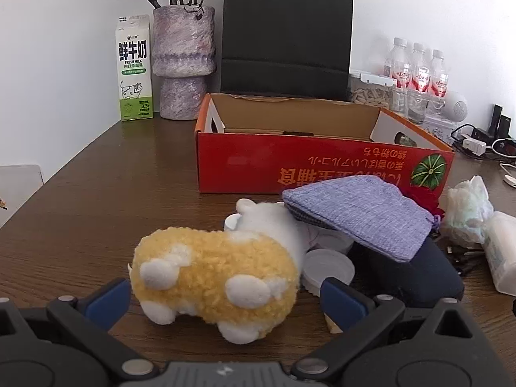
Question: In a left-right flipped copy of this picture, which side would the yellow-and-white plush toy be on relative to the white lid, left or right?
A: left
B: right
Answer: B

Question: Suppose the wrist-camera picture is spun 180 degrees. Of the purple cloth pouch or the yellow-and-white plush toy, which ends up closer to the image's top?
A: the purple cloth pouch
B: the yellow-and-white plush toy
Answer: B

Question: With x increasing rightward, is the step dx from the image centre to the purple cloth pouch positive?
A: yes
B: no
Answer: A

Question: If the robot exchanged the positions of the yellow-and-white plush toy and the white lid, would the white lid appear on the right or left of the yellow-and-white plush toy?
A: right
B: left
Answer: B

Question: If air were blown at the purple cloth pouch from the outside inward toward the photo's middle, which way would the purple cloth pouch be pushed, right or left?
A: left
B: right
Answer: A

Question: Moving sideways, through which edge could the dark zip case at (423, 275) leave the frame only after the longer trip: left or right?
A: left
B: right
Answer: A

